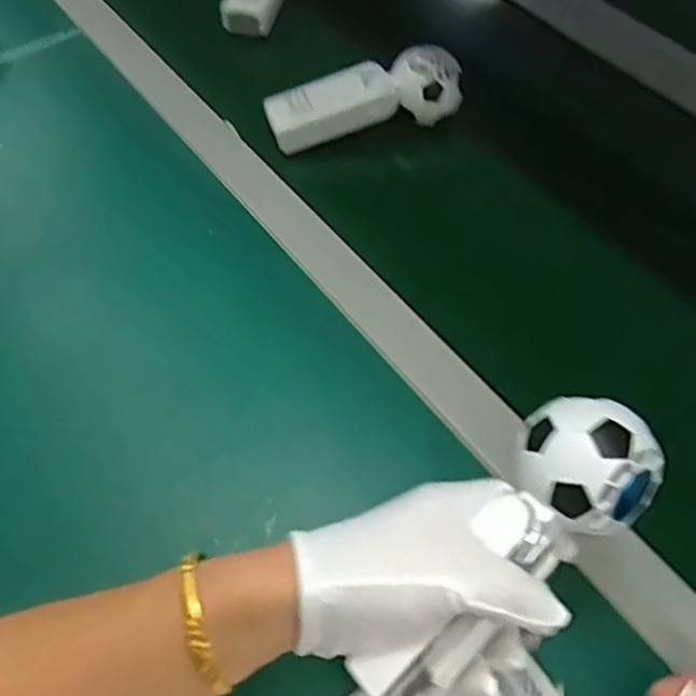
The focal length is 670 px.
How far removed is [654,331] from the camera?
0.600m

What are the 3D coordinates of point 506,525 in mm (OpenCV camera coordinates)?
(70, 78, 295)

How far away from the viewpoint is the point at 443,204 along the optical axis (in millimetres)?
631

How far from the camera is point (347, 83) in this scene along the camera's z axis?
1.837 ft

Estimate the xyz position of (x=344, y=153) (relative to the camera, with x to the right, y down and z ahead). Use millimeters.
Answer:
(-3, -175, 601)

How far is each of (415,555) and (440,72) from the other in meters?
0.432

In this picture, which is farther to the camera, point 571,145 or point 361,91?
point 571,145

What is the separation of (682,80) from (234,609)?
57.4 centimetres

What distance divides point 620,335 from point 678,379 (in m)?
0.062

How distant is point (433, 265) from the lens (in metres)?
0.631

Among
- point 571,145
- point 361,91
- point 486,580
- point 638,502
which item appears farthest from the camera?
point 571,145

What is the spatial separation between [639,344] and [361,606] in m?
0.435

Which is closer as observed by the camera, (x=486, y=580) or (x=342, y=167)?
(x=486, y=580)

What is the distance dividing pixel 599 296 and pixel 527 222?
0.096 meters

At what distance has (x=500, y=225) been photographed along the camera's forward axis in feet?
2.084

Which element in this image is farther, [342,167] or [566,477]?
[342,167]

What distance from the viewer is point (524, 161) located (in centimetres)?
62.9

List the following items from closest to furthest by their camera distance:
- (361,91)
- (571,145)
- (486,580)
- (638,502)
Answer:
(486,580) → (638,502) → (361,91) → (571,145)

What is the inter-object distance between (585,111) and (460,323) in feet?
0.735

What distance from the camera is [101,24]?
0.951 m

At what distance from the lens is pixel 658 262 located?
61.1 cm

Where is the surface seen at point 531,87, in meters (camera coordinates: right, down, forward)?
(0.168, -0.239, 0.613)

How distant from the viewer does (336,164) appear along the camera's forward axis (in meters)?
0.599
